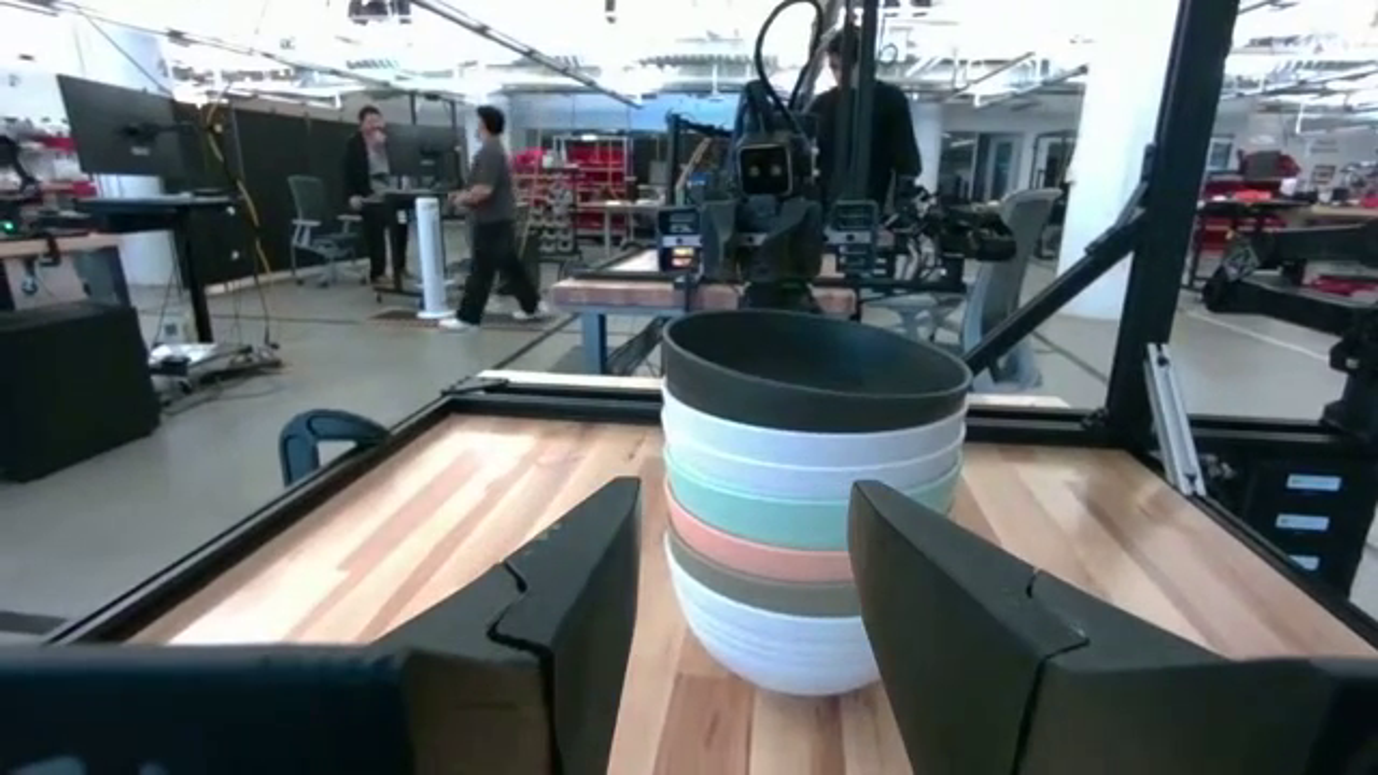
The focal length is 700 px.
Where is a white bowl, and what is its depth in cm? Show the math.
Location: (806, 451)
Opposite edges: (661, 422), (951, 445)
Apparent size = sqrt((951 - 661)^2 + (445 - 422)^2) = 291 px
True size ≈ 13.1 cm
Depth = focal length * true size / apparent size = 700 * 13.1 / 291 = 31.5 cm
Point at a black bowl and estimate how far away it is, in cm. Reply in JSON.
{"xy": [849, 369], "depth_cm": 40.0}
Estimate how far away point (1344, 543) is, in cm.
71.0
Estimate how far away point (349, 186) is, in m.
5.08
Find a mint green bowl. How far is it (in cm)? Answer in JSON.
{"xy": [782, 524], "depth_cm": 30.0}
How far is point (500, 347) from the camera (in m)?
4.53
